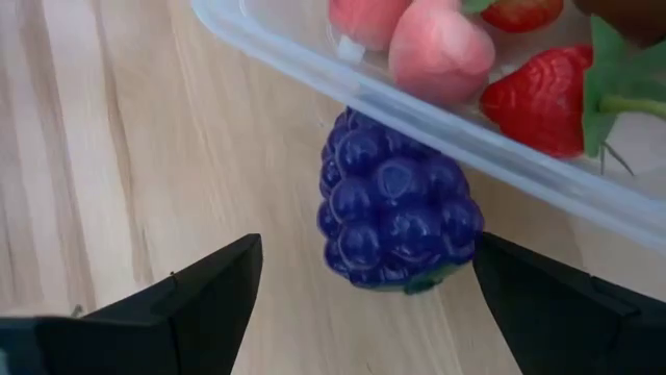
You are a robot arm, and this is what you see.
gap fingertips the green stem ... 7.5cm
